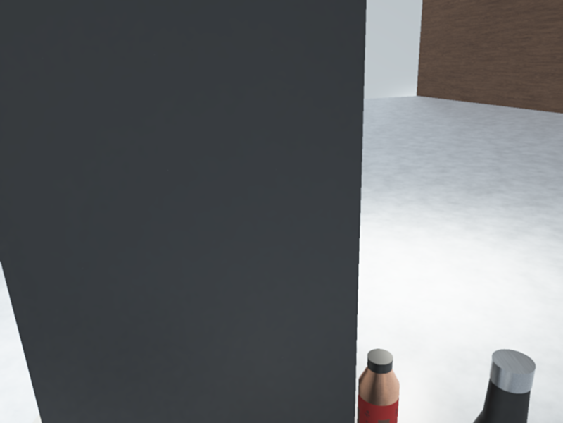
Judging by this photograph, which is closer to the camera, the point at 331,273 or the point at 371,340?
the point at 331,273

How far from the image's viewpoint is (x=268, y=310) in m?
0.308

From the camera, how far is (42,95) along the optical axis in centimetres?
27.4

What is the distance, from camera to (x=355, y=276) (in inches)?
11.57

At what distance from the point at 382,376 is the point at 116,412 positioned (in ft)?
0.967

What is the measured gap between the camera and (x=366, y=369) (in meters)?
0.526

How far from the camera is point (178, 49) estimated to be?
0.258m

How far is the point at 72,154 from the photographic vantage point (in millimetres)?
284

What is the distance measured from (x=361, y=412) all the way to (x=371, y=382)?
1.81 inches

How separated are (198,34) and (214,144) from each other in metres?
0.063

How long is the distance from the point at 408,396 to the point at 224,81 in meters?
0.538

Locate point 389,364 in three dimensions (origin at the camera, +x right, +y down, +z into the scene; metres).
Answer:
(0.123, 0.173, 0.508)

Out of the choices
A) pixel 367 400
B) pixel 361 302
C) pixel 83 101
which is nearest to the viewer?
pixel 83 101

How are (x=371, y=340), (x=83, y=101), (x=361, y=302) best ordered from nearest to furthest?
(x=83, y=101)
(x=371, y=340)
(x=361, y=302)

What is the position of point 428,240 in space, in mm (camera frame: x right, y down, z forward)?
(377, 75, 1149)

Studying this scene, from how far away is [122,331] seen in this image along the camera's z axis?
1.066ft

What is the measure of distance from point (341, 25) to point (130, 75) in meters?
0.126

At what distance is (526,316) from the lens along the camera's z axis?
2.641ft

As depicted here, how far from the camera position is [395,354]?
0.716 meters

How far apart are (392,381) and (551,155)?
1939mm

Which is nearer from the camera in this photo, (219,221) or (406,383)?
(219,221)

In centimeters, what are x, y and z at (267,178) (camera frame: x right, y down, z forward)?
(-0.9, -2.0, 27.8)
